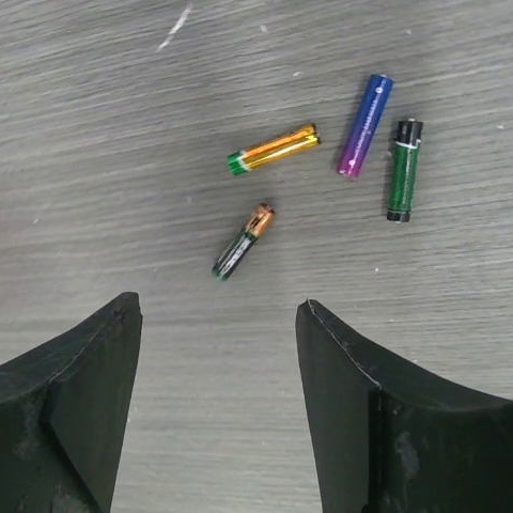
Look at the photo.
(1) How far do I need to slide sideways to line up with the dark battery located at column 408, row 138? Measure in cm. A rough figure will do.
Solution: 8cm to the right
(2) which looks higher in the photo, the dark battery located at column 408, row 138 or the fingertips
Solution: The dark battery located at column 408, row 138
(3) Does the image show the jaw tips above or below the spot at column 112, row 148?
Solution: Below
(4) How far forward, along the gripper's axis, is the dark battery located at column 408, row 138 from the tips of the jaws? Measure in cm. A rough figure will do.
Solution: About 8cm
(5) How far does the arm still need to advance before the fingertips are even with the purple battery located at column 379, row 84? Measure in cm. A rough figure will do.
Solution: About 9cm
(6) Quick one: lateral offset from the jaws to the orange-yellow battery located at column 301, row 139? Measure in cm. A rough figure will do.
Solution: 4cm to the right
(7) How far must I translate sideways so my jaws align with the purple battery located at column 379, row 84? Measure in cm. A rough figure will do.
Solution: 7cm to the right
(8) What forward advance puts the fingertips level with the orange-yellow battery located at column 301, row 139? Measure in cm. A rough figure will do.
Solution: About 9cm
